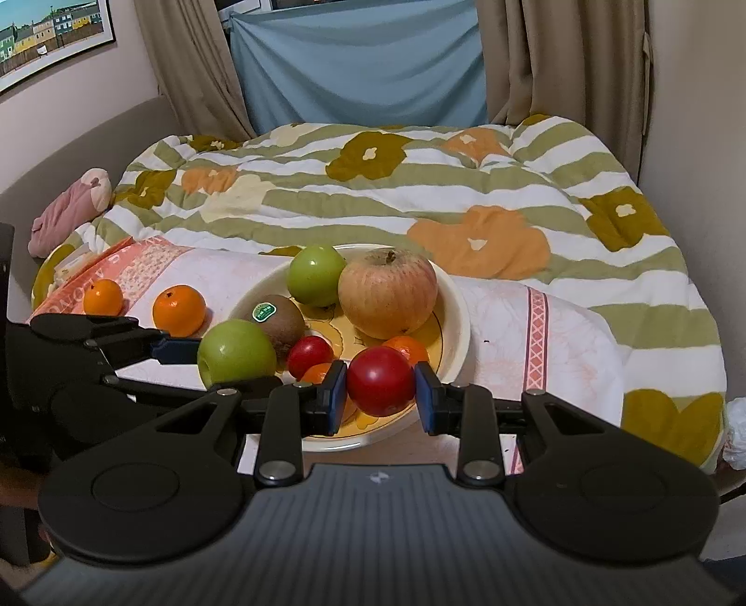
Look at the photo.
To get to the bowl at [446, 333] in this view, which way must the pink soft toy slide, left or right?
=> right
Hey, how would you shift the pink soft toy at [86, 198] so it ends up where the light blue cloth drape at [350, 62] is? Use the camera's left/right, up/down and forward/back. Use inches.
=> 34.6 in to the right / 26.2 in up / 16.5 in forward
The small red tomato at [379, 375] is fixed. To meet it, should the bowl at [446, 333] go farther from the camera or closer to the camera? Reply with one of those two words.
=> closer
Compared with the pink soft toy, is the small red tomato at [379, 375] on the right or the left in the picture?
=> right
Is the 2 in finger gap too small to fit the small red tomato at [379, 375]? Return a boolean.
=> false
